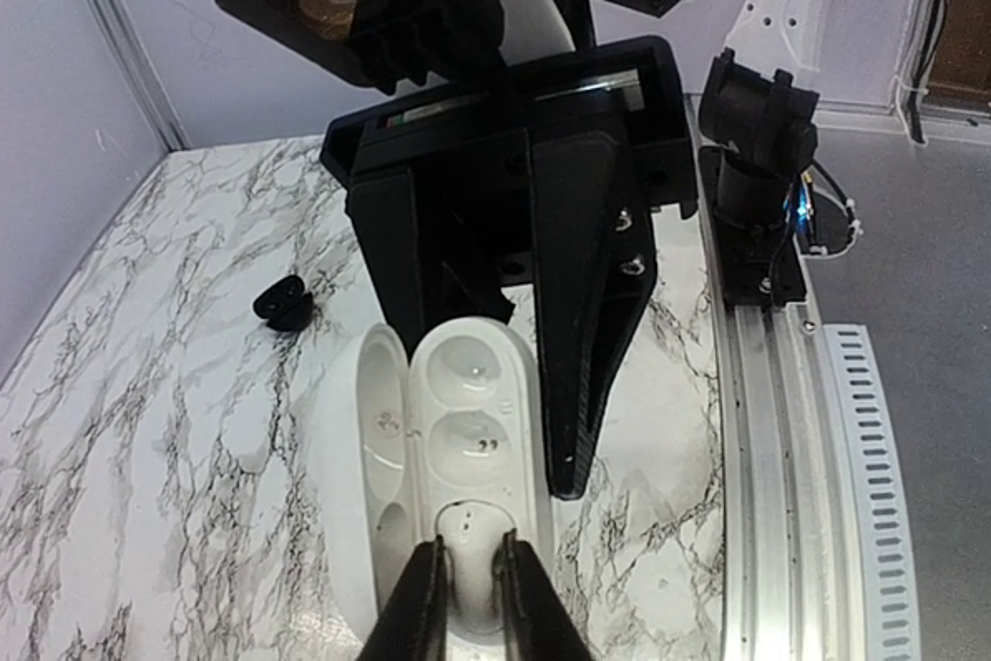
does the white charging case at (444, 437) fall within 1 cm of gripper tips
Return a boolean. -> false
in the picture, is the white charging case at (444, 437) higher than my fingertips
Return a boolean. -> true
